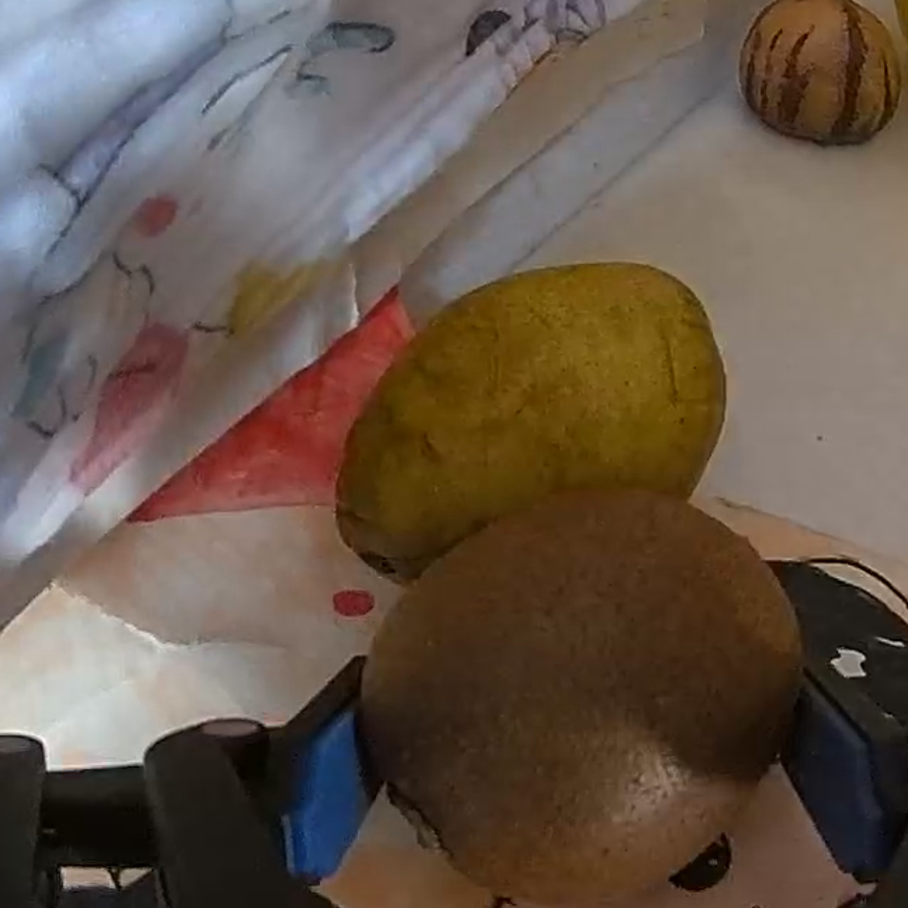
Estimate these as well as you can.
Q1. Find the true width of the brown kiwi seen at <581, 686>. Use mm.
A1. ~56 mm.

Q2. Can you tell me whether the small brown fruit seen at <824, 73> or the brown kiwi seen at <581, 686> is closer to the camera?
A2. The brown kiwi.

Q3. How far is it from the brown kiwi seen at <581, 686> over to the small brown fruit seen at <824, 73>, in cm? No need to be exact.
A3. ~24 cm.

